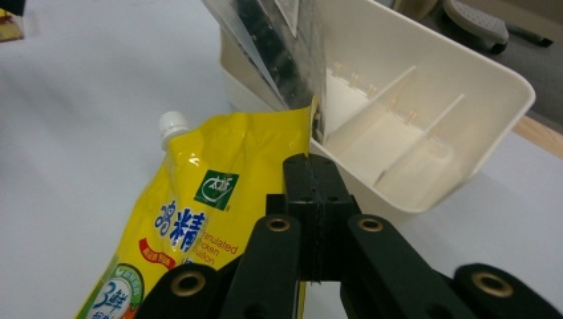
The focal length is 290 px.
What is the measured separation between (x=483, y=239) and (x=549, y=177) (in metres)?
0.114

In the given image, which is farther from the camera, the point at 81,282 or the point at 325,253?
the point at 81,282

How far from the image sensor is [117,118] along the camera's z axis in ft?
0.928

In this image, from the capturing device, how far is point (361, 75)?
1.039 feet

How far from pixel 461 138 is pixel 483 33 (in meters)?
1.611

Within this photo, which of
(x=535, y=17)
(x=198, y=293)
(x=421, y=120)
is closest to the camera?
(x=198, y=293)

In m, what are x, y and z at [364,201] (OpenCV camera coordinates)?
(0.062, 0.031, 0.215)

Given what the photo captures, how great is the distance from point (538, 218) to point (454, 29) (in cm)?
170.1

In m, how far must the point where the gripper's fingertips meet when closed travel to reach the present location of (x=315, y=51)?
0.166

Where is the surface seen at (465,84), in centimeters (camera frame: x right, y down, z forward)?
(15.8, -6.4, 24.6)

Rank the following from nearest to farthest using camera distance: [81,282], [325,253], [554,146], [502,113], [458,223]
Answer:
[325,253]
[81,282]
[502,113]
[458,223]
[554,146]

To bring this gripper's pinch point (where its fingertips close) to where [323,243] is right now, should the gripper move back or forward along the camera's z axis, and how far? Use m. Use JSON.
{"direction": "back", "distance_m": 0.031}

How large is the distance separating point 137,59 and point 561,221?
1.503ft

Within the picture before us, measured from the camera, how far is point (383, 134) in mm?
291

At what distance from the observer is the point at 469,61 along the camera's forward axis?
0.773 feet

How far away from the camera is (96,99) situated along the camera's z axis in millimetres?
296

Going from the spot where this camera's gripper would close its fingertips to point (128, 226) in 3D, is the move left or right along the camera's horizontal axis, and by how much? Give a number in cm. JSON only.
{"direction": "left", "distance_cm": 11.8}

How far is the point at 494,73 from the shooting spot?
0.227m

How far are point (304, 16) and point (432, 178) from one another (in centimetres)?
18.3

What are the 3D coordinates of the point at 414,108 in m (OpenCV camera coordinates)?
(0.135, -0.051, 0.290)

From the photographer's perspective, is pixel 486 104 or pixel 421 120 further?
pixel 421 120

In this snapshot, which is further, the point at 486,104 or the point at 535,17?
the point at 535,17

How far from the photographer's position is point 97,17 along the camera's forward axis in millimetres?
380

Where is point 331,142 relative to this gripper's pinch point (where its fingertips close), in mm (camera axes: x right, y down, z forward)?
(33, -20, 128)

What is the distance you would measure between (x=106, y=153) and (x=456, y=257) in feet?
1.014

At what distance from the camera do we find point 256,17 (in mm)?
166

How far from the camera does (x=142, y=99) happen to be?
0.301 m
